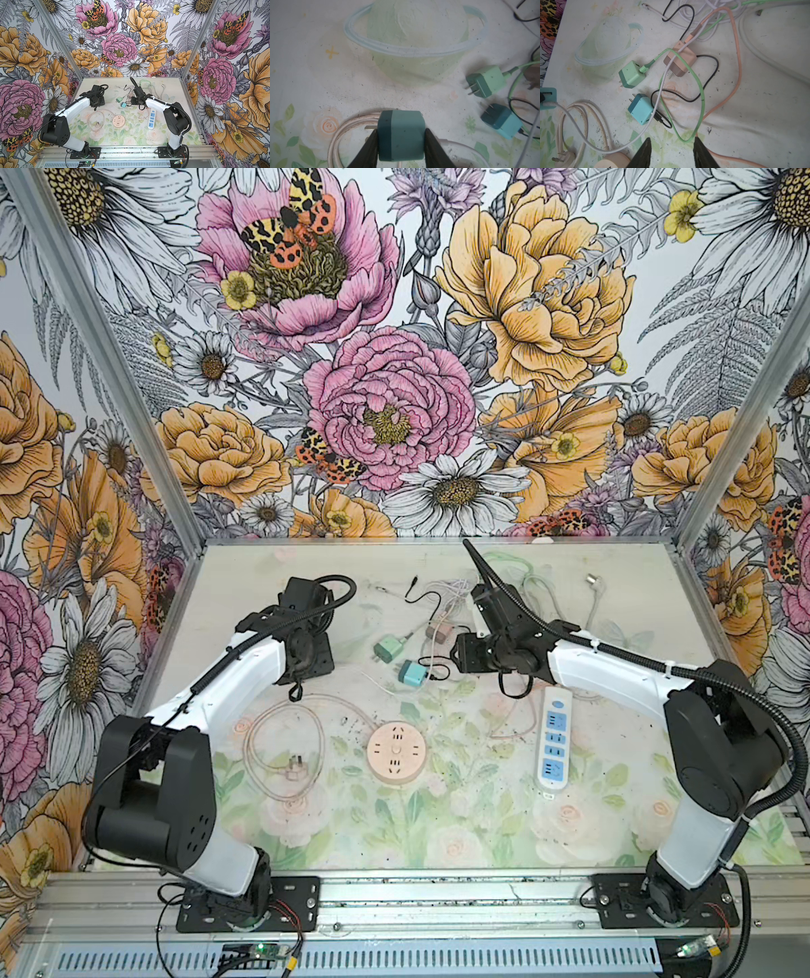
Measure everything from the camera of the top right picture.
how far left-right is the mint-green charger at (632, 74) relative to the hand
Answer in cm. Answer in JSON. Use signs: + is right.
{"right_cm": -8.1}
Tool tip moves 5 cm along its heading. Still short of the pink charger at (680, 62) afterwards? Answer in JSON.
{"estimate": true}
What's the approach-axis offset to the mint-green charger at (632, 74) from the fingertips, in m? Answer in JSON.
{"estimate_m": 0.124}
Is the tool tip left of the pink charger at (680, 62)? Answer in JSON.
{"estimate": true}
